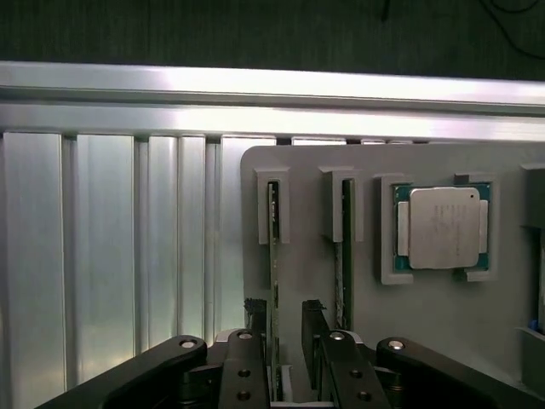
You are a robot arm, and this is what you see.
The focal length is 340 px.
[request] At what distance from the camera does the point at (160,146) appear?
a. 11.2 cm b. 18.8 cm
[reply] b
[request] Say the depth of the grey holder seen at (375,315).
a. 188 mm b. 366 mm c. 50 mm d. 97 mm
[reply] a
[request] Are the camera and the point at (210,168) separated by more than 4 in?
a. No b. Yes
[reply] b
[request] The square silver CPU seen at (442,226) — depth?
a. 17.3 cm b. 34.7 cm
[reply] a
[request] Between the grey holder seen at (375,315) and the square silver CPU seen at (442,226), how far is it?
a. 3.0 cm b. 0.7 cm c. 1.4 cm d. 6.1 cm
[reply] d
